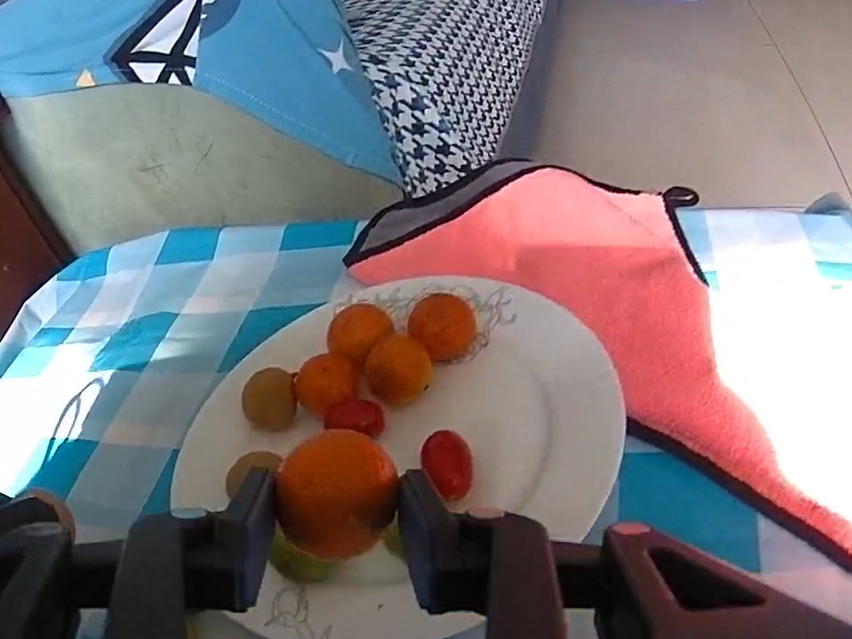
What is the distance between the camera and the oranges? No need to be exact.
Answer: 12 inches
